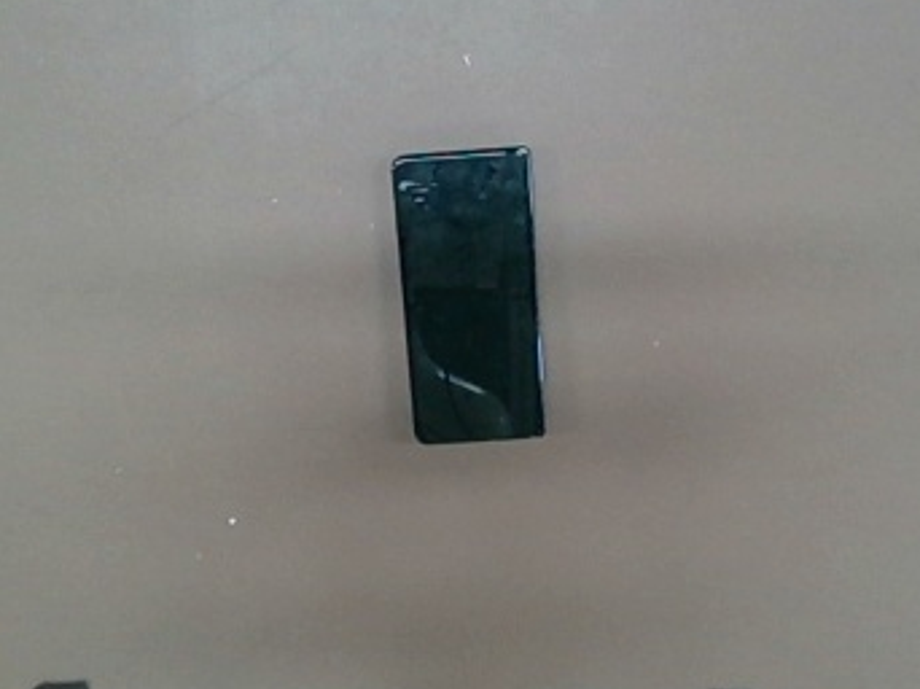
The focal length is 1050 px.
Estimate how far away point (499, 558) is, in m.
0.596
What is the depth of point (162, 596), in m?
0.598
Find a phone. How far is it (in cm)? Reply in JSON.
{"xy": [461, 203], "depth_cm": 54.6}
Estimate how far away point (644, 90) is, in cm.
53.9
